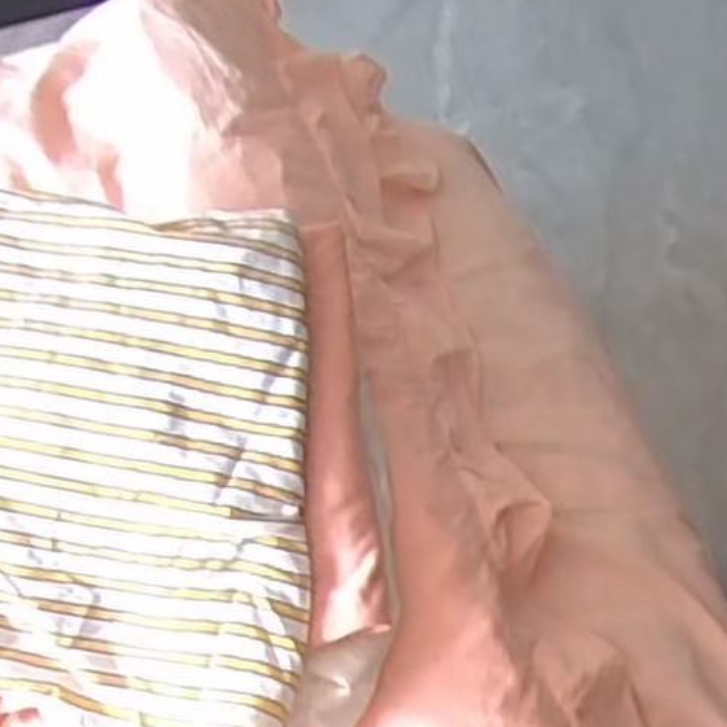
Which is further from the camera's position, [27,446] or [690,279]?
[690,279]

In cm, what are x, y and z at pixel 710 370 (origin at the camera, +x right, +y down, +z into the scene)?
(46.9, 0.9, 141.1)

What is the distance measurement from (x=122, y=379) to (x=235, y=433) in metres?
0.066

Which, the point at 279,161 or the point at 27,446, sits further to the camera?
the point at 279,161

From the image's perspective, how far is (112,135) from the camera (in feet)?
2.377

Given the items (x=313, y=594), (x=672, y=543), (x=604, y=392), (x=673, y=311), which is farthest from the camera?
(x=673, y=311)

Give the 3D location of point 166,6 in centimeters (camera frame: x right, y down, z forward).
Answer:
(-13.7, -24.8, 74.0)

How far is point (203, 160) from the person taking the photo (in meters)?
0.696

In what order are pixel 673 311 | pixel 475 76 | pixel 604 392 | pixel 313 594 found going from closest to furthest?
1. pixel 313 594
2. pixel 604 392
3. pixel 673 311
4. pixel 475 76

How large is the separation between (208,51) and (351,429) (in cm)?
31.7

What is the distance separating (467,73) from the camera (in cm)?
174.9

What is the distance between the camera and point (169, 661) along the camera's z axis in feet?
1.688

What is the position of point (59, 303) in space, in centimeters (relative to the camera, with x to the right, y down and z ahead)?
(-16.3, -3.2, 56.5)

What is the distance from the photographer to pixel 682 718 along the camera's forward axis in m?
0.595

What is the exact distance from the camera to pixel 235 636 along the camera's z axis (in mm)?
506

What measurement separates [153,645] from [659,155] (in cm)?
154.8

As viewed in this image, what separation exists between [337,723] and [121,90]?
451mm

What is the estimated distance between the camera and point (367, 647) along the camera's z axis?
0.515 metres

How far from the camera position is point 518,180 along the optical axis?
168.9cm

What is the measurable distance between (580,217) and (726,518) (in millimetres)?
560

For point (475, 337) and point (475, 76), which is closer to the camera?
point (475, 337)

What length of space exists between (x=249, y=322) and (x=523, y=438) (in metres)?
0.242

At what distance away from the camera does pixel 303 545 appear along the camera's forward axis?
522mm
